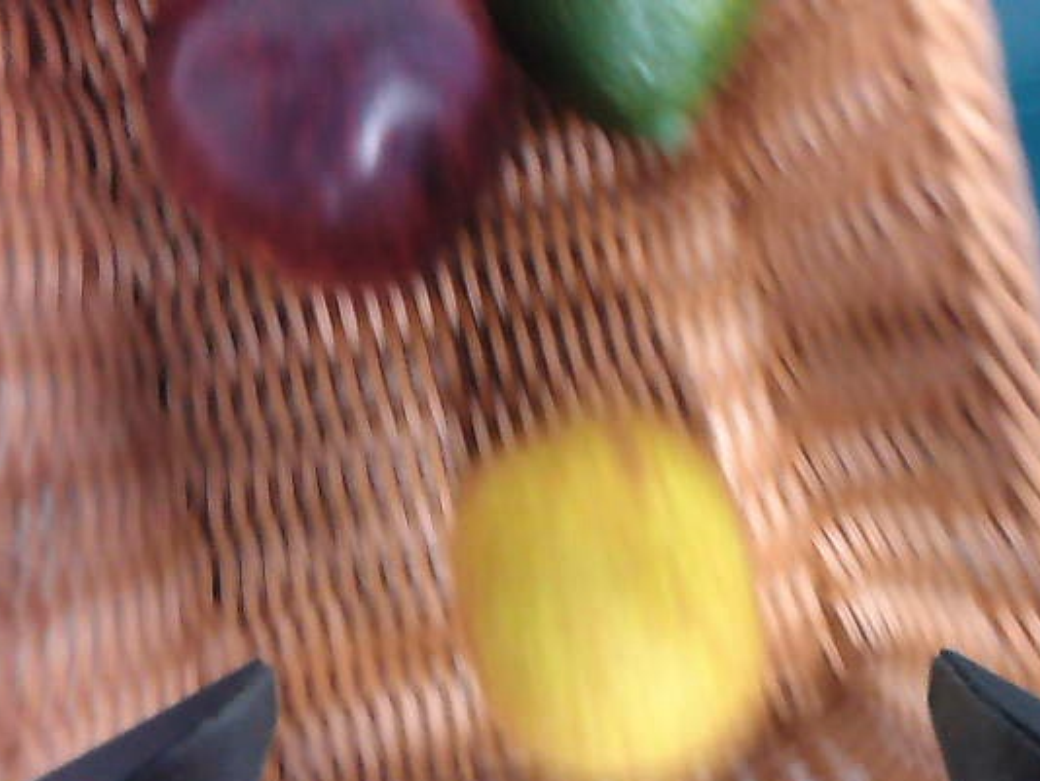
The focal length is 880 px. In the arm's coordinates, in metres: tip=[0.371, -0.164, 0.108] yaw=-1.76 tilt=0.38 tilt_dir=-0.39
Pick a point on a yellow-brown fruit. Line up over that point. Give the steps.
Yellow-brown fruit: at (610, 606)
Where the gripper would land: (600, 642)
Gap right in the picture ≈ 0.002 m
Gap up in the picture ≈ 0.006 m
Picture right, in the arm's axes = (cos(yaw), sin(yaw)) = (cos(-1.76), sin(-1.76)) = (-0.188, -0.982)
Picture up, in the arm's axes = (-sin(yaw), cos(yaw)) = (0.982, -0.188)
Move = gap right × picture right + gap up × picture up = 0.002 × (-0.188, -0.982) + 0.006 × (0.982, -0.188) = (0.006, -0.003) m
New position = tip + move = (0.371, -0.164) + (0.006, -0.003) = (0.377, -0.167) m
Distance to move = √(0.006² + (-0.003)²) = 0.007 m
Already lined up (within 0.02 m)? 0.007 < 0.02, so yes
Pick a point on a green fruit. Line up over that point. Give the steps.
Green fruit: at (631, 47)
Where the gripper would land: (600, 642)
Gap right in the picture ≈ 0.007 m
Gap up in the picture ≈ 0.104 m
Picture right, in the arm's axes = (cos(yaw), sin(yaw)) = (cos(-1.76), sin(-1.76)) = (-0.188, -0.982)
Picture up, in the arm's axes = (-sin(yaw), cos(yaw)) = (0.982, -0.188)
Move = gap right × picture right + gap up × picture up = 0.007 × (-0.188, -0.982) + 0.104 × (0.982, -0.188) = (0.101, -0.026) m
New position = tip + move = (0.371, -0.164) + (0.101, -0.026) = (0.472, -0.190) m
Distance to move = √(0.101² + (-0.026)²) = 0.104 m
Already lined up (within 0.02 m)? 0.104 ≥ 0.02, so no
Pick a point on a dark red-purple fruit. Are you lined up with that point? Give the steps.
Dark red-purple fruit: at (330, 127)
Where the gripper would land: (600, 642)
Gap right in the picture ≈ -0.041 m
Gap up in the picture ≈ 0.084 m
Picture right, in the arm's axes = (cos(yaw), sin(yaw)) = (cos(-1.76), sin(-1.76)) = (-0.188, -0.982)
Picture up, in the arm's axes = (-sin(yaw), cos(yaw)) = (0.982, -0.188)
Move = gap right × picture right + gap up × picture up = -0.041 × (-0.188, -0.982) + 0.084 × (0.982, -0.188) = (0.090, 0.024) m
New position = tip + move = (0.371, -0.164) + (0.090, 0.024) = (0.461, -0.140) m
Distance to move = √(0.090² + 0.024²) = 0.093 m
Lined up (within 0.02 m)? 0.093 ≥ 0.02, so no
